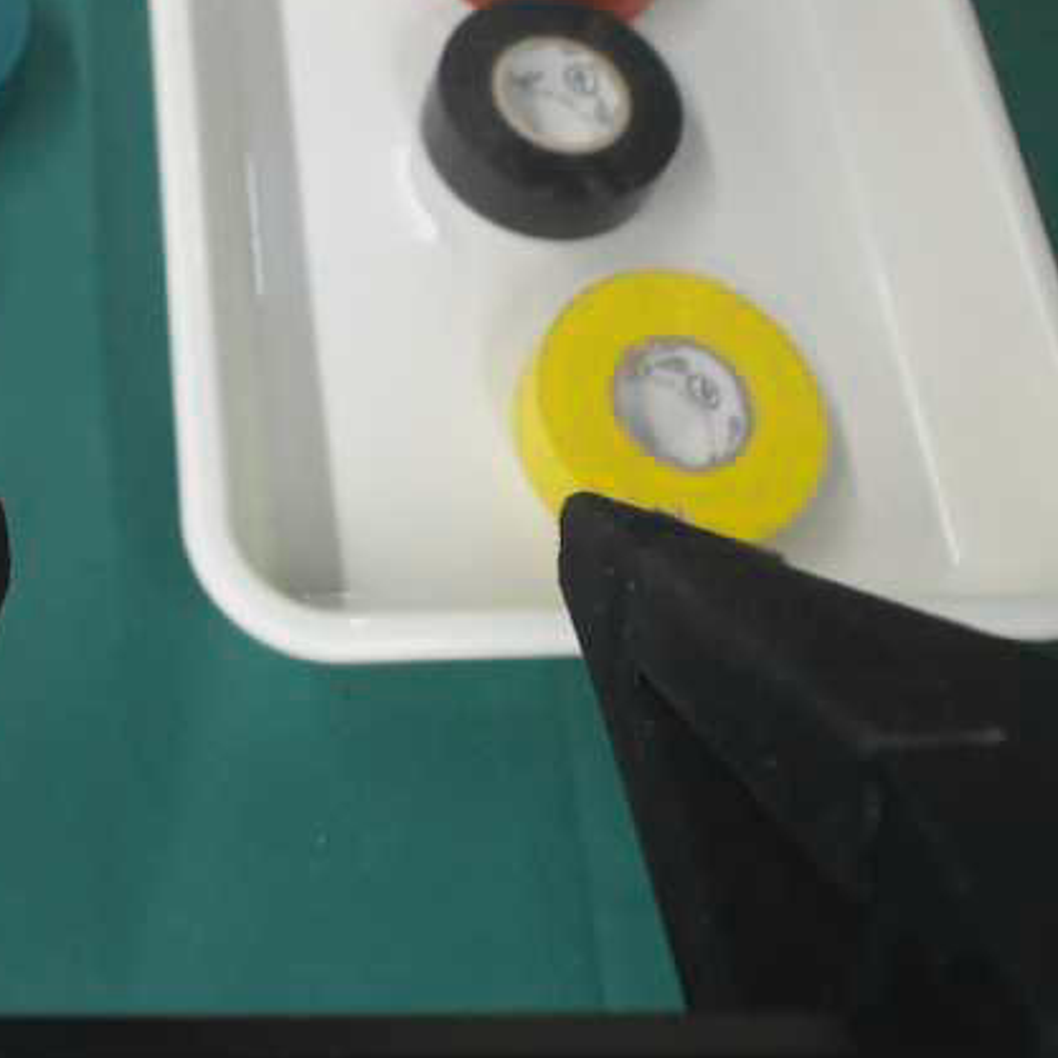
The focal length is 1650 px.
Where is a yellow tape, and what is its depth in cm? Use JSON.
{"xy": [638, 328], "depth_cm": 39.9}
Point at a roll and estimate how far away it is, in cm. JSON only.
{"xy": [551, 125], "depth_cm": 43.0}
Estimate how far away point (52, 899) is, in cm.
33.5
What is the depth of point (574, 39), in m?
0.43
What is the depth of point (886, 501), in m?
0.41
